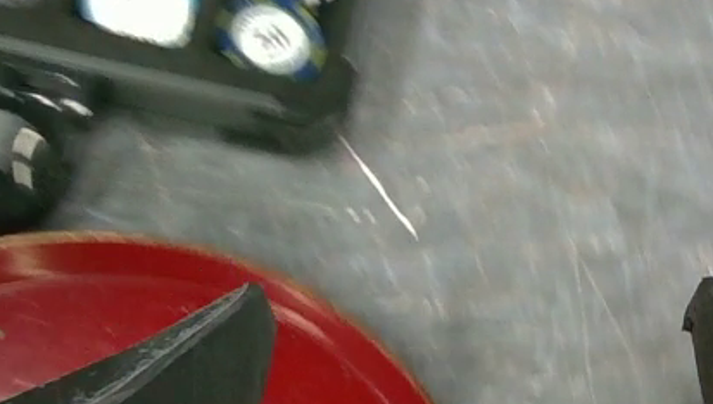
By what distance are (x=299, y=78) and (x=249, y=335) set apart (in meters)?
0.173

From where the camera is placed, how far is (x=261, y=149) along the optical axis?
338 mm

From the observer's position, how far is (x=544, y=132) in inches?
14.01

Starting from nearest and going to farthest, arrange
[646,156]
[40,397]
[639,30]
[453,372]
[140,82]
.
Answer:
[40,397] < [140,82] < [453,372] < [646,156] < [639,30]

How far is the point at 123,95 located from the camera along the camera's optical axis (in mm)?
305

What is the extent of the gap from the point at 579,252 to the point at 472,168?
0.064m

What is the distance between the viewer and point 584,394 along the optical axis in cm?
31.4

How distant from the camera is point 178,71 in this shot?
0.954 feet

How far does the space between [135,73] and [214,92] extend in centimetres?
2.8

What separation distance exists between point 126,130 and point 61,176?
4.2 centimetres

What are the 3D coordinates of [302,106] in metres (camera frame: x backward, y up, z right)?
(-0.292, 0.036, -0.019)

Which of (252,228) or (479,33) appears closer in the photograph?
(252,228)

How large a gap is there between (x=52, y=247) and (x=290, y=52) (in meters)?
0.115

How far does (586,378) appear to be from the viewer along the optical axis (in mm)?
316

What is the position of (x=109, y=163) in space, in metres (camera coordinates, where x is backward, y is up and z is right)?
(-0.330, 0.016, -0.100)

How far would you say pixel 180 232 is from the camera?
12.73 inches

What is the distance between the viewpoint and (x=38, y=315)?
304 mm

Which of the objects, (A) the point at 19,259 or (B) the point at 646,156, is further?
(B) the point at 646,156

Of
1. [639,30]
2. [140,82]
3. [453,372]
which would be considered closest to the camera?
[140,82]

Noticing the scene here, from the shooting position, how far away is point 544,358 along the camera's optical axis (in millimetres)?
318

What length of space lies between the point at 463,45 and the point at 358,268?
0.411ft

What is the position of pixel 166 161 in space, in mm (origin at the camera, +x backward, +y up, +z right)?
(-333, 17, -78)

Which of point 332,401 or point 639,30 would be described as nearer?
point 332,401
